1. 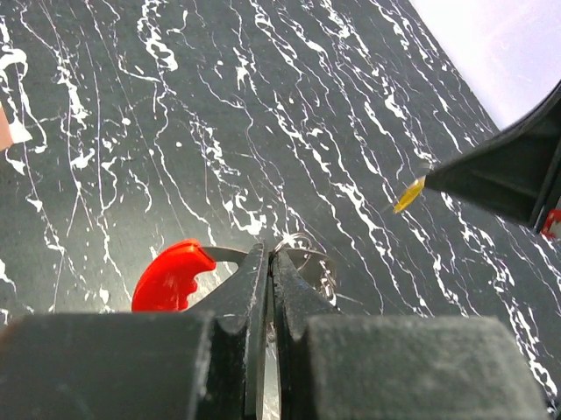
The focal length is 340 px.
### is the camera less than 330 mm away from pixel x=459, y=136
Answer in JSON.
{"value": false}

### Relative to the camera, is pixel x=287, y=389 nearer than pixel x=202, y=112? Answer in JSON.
{"value": true}

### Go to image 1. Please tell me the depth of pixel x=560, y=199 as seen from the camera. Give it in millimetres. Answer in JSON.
{"value_mm": 197}

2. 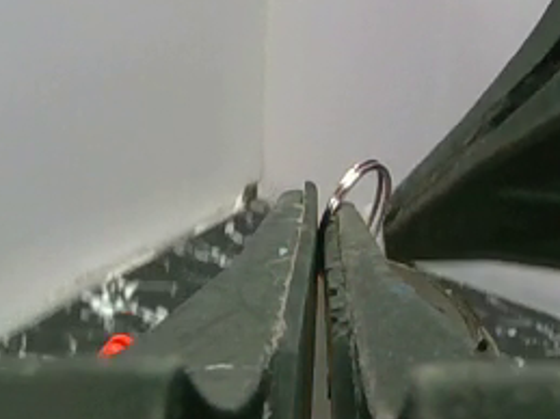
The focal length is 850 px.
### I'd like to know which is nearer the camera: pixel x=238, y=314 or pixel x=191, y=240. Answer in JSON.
{"value": "pixel x=238, y=314"}

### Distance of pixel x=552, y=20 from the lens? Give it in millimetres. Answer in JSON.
{"value_mm": 209}

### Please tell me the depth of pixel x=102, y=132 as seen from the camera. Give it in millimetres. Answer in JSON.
{"value_mm": 859}

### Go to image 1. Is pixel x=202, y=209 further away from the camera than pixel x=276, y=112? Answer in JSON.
{"value": false}

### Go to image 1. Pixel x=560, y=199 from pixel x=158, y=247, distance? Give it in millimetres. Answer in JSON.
{"value_mm": 270}

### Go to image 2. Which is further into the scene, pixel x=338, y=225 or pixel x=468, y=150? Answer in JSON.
{"value": "pixel x=468, y=150"}

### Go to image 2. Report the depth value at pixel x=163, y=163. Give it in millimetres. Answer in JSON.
{"value_mm": 939}

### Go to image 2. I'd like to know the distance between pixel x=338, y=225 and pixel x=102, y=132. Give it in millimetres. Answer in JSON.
{"value_mm": 756}

